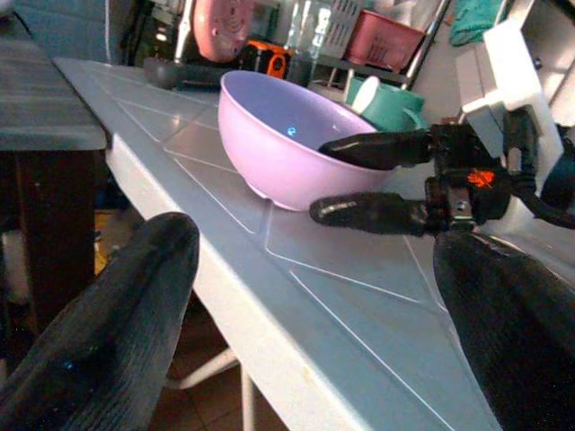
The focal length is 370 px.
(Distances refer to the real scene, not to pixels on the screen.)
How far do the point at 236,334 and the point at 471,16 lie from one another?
3.507 feet

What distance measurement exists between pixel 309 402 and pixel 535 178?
0.456ft

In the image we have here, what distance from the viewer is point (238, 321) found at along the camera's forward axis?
190mm

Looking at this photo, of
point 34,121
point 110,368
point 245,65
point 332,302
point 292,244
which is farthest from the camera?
point 245,65

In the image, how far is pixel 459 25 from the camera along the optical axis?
3.175ft

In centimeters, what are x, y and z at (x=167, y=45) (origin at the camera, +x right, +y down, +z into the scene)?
(-22.1, -30.4, 64.4)

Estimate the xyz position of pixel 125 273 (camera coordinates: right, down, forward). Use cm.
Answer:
(-3.1, 1.1, 6.7)

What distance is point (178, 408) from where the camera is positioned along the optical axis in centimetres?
81.5

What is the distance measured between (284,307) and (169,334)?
0.103 m

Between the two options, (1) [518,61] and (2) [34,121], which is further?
(2) [34,121]

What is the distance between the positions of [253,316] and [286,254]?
0.161 feet

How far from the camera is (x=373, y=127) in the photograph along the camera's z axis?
346 mm

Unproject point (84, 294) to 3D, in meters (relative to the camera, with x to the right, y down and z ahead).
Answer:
(-0.037, 0.014, 0.065)

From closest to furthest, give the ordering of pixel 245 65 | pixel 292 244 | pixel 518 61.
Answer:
pixel 518 61 < pixel 292 244 < pixel 245 65

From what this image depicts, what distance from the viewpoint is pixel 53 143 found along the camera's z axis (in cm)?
30.5

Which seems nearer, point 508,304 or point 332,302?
point 508,304

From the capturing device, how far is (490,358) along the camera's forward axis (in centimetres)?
7.4

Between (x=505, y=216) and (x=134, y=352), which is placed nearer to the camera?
(x=134, y=352)

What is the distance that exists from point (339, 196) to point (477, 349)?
15.5 cm

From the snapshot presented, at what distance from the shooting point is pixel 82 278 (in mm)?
396

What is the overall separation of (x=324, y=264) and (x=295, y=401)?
8.0cm

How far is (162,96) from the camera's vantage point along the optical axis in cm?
48.1

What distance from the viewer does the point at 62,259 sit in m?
0.369
